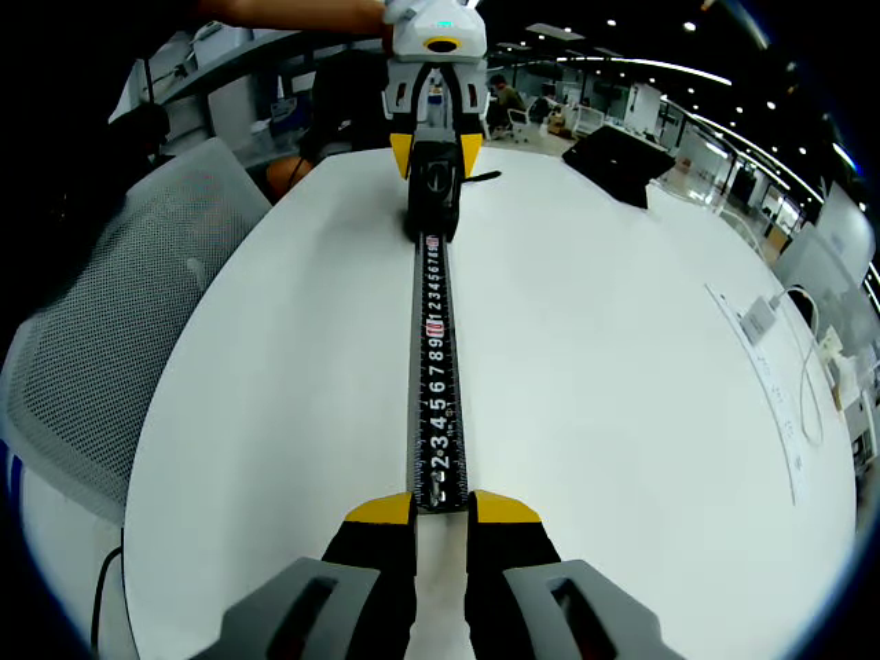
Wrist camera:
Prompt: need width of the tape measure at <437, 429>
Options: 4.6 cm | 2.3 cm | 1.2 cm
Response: 2.3 cm

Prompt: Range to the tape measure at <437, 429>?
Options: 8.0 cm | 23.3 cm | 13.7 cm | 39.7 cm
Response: 13.7 cm

